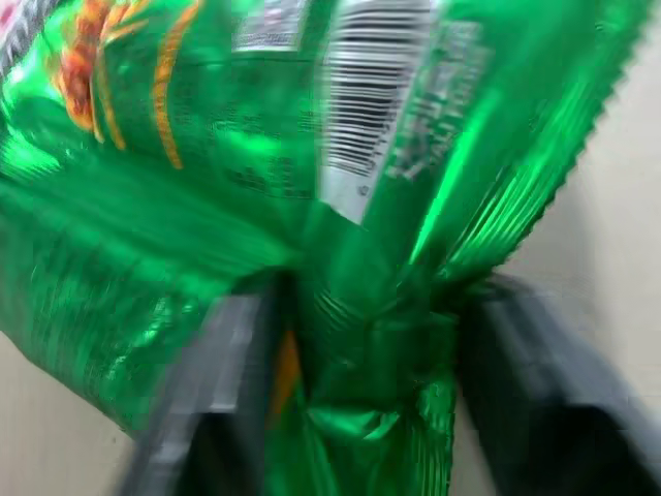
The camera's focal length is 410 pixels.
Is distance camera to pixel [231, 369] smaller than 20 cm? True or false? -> True.
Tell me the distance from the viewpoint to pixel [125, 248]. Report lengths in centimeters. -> 10.9 cm.
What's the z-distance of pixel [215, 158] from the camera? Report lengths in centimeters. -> 9.8 cm.
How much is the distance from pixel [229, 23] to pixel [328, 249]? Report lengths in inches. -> 2.3 in.
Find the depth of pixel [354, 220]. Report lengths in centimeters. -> 7.1 cm.
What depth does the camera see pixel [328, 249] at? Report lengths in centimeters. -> 7.5 cm.
